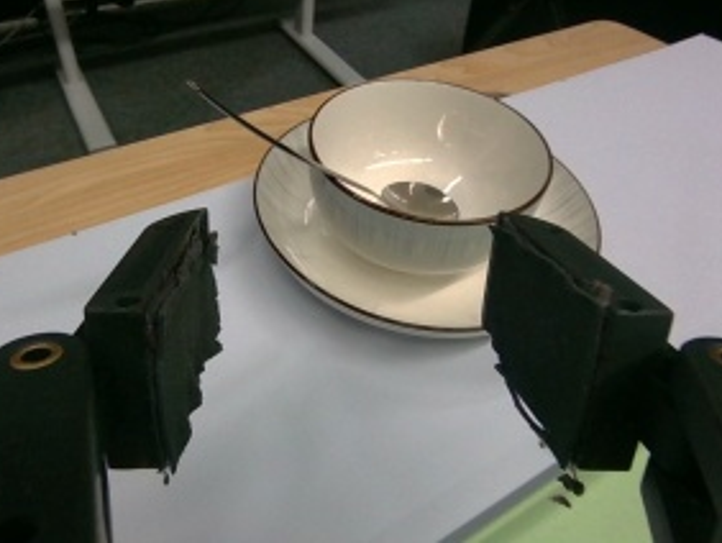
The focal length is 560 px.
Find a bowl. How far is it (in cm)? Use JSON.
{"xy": [400, 129], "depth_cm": 30.6}
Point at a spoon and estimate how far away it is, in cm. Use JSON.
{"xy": [413, 198], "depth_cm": 30.1}
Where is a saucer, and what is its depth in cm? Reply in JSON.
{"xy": [413, 306], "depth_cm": 27.2}
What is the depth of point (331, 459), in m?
0.226
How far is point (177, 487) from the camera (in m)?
0.216
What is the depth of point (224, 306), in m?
0.280
